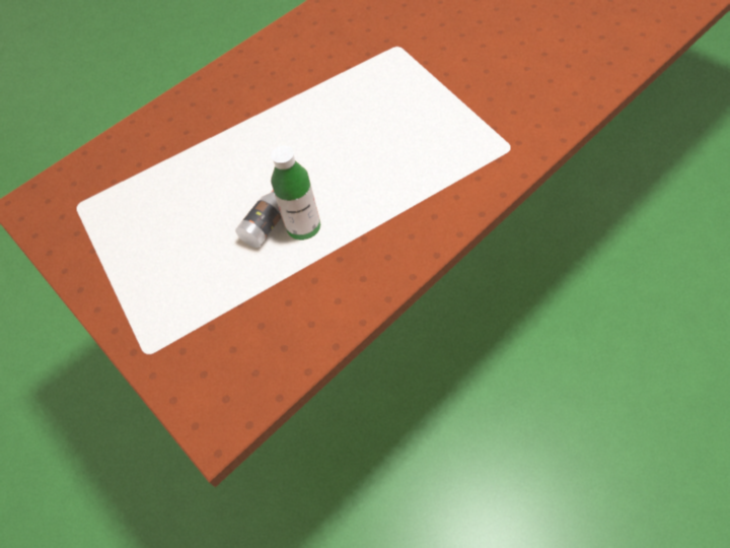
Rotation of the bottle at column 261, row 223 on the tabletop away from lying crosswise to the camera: 61 deg
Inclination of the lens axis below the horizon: 57 deg
